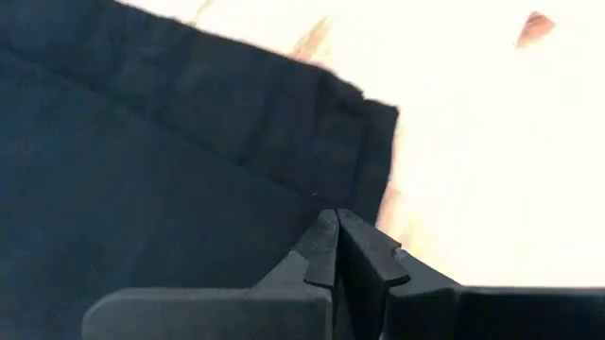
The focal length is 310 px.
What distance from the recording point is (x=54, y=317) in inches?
4.27

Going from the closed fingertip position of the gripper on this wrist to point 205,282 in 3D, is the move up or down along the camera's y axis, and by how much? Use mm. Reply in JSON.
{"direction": "down", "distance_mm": 23}

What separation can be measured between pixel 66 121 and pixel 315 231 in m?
0.116

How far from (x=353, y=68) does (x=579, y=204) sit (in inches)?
5.22

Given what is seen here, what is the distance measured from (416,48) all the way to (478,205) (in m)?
0.085

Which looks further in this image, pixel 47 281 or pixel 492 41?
pixel 492 41

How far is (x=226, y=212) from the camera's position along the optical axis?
0.405 feet

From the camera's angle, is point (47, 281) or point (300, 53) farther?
point (300, 53)

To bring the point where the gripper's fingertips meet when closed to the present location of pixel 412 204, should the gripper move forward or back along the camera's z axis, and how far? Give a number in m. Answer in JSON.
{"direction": "forward", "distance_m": 0.031}

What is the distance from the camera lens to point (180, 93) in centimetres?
13.4

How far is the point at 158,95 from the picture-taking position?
133 millimetres

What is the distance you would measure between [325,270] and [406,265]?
0.057 ft

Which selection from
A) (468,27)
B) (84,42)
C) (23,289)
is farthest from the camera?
(468,27)

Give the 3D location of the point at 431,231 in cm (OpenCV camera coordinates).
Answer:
(5.8, 2.7, 14.0)

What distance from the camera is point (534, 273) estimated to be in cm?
14.2

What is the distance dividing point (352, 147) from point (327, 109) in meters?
0.021

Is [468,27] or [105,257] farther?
[468,27]

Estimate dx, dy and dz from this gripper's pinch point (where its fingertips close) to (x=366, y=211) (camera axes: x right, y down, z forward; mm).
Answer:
(16, -3, 23)

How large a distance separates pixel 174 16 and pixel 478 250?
181 millimetres

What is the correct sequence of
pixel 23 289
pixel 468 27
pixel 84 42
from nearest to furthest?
1. pixel 23 289
2. pixel 84 42
3. pixel 468 27

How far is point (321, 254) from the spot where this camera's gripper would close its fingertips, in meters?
0.040

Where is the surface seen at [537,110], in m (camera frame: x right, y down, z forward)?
(0.122, -0.033, 0.160)

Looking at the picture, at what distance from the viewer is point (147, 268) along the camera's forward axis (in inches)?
4.48

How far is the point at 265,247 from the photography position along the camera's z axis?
0.121 m

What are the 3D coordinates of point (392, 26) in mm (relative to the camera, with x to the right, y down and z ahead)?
(46, -76, 159)

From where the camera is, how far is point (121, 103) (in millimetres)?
130

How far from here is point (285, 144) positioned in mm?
134
